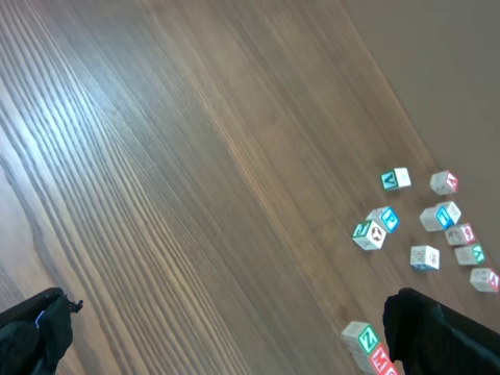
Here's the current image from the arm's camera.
Prompt: Under 69 cm from my fingertips to the pale cube at pixel 369,235?
Response: Yes

